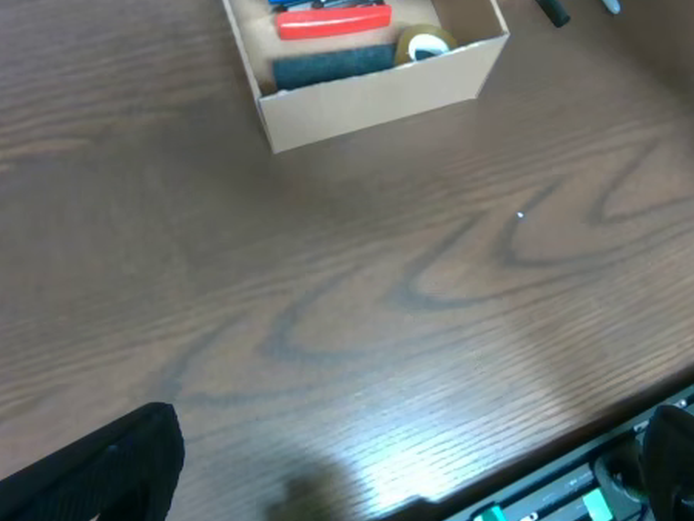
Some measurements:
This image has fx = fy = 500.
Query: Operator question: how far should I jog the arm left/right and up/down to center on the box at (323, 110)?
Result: Left 6.4 centimetres; up 0.4 centimetres.
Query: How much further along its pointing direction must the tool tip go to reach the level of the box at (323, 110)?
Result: 31.6 centimetres.
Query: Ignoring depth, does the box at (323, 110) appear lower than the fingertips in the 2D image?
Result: No.
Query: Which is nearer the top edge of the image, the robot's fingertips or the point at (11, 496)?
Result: The robot's fingertips.
